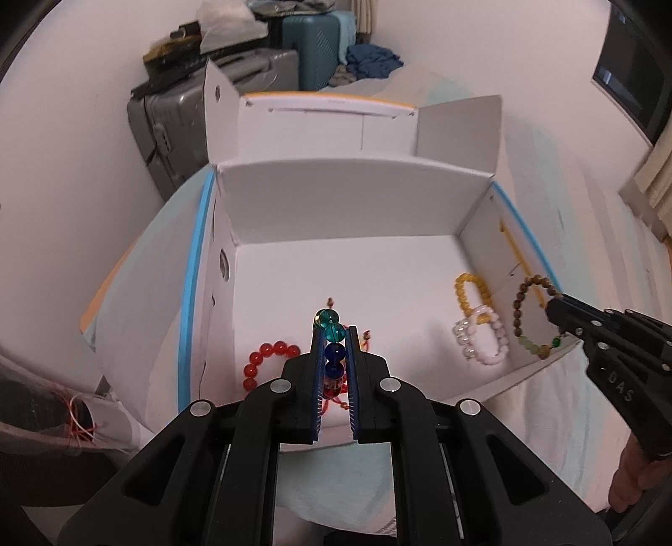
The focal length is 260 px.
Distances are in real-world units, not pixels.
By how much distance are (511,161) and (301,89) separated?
2.264 feet

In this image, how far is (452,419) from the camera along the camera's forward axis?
0.061m

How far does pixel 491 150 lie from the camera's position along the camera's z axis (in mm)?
273

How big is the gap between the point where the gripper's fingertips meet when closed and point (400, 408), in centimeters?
6.9

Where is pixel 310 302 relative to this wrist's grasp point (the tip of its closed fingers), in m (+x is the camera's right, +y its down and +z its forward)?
(-0.025, -0.006, 0.156)

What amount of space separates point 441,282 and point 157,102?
0.622m

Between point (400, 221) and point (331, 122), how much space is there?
24.4 centimetres

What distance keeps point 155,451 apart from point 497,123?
417 mm

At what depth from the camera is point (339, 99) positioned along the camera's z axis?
0.394 metres

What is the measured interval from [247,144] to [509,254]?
0.449 m

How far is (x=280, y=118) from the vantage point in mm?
393

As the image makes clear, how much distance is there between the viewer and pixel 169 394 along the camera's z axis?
22.5 centimetres

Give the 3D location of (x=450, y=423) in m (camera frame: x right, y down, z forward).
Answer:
(0.034, 0.043, 0.061)

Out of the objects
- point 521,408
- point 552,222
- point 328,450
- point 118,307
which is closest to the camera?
point 328,450

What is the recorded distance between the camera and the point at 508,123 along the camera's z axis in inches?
27.06

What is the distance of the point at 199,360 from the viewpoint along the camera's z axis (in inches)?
5.80

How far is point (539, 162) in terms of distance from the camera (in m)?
0.609

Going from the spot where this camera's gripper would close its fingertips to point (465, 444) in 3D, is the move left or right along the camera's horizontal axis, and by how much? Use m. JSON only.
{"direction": "right", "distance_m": 0.034}

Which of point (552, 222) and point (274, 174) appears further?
point (552, 222)

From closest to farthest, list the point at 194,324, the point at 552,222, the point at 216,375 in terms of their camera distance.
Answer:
1. the point at 194,324
2. the point at 216,375
3. the point at 552,222

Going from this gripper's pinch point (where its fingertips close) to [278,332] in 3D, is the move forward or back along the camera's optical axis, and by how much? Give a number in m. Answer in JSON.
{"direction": "forward", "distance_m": 0.132}

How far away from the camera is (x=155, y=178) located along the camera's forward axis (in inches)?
23.04

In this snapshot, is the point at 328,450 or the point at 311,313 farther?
the point at 311,313

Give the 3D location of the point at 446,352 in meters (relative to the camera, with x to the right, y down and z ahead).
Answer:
(0.131, 0.088, 0.271)

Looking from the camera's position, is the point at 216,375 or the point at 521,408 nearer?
the point at 216,375

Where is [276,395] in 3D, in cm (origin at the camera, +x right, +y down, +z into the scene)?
(-1.7, 3.5, 6.9)

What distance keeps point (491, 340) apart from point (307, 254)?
0.867 ft
